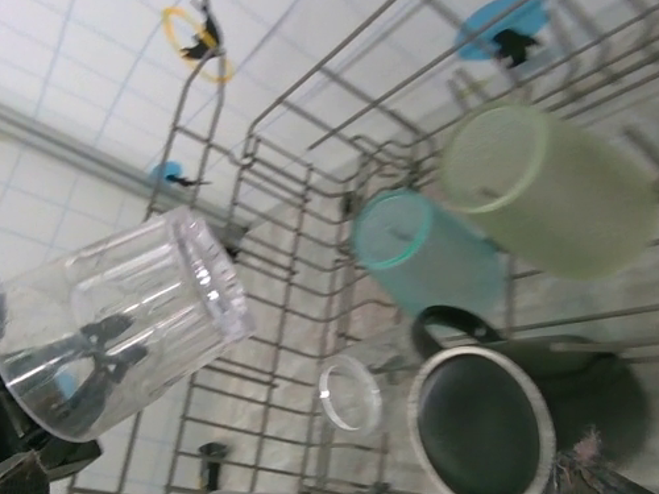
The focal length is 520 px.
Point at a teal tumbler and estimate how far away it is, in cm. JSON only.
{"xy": [418, 250], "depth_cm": 30.5}
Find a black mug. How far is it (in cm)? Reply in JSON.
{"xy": [497, 403], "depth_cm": 23.8}
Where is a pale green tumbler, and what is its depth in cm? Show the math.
Pixel: (547, 189)
Opposite edges: (514, 253), (583, 130)
Apparent size = sqrt((583 - 514)^2 + (253 - 130)^2) = 141 px
True size: about 7.0 cm
Depth = focal length * true size / apparent size = 520 * 7.0 / 141 = 25.8 cm
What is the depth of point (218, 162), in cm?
79.0
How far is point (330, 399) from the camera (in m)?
0.36
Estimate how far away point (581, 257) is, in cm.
28.1
